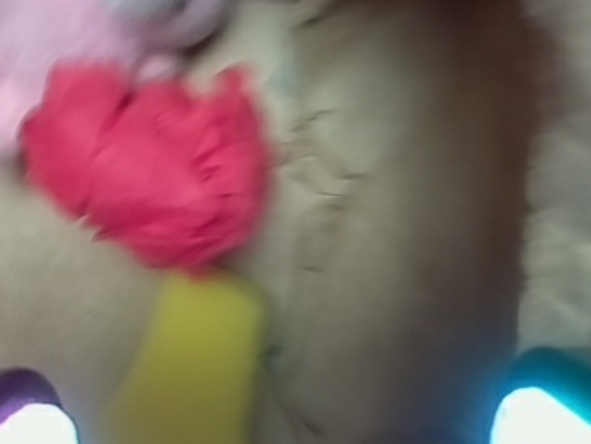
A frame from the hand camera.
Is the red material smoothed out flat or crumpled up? Crumpled up
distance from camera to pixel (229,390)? I'd estimate 5.0 inches.
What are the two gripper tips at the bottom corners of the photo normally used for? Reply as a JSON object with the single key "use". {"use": "gripping and picking up objects"}
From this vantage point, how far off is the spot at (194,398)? Roughly 5.0 inches from the viewpoint.
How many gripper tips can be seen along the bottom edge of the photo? Two
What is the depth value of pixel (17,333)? Its depth is about 5.7 inches.
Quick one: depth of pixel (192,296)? Roughly 5.0 inches from the viewpoint.
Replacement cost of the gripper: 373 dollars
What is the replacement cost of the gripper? 373 dollars
